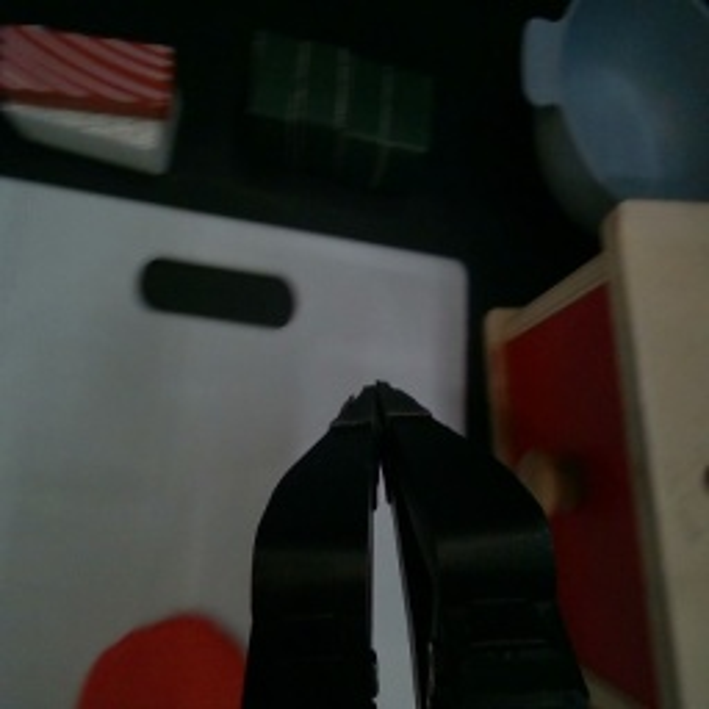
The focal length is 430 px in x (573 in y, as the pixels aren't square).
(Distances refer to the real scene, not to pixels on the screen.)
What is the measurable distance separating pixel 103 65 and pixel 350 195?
14.3cm

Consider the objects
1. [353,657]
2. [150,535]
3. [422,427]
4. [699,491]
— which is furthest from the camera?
[150,535]

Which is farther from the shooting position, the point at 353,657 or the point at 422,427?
the point at 422,427

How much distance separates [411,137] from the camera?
245 mm

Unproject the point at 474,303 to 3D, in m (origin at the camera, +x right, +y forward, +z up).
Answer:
(0.077, 0.269, 0.024)

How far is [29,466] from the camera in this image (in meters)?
0.213

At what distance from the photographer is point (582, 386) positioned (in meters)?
0.186

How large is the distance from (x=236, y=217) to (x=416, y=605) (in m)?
0.201

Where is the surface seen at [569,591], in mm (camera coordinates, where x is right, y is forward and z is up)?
(98, 193, -80)

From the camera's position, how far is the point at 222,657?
0.208 meters

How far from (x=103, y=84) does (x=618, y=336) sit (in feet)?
0.861

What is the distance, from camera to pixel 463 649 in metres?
0.067

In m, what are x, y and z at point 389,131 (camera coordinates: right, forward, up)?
(0.021, 0.243, 0.094)

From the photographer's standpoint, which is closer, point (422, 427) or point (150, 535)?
point (422, 427)

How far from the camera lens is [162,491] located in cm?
22.1

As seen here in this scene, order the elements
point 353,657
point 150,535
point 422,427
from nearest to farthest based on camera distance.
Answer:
point 353,657 < point 422,427 < point 150,535

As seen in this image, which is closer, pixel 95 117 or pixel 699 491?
pixel 699 491

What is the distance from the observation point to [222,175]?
10.08 inches

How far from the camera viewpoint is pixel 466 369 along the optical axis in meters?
0.260

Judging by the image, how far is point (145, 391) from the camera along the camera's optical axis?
0.228 meters

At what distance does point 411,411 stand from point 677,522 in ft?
0.353

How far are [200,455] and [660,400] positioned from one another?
0.206 meters

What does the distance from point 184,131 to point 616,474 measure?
25.9 centimetres
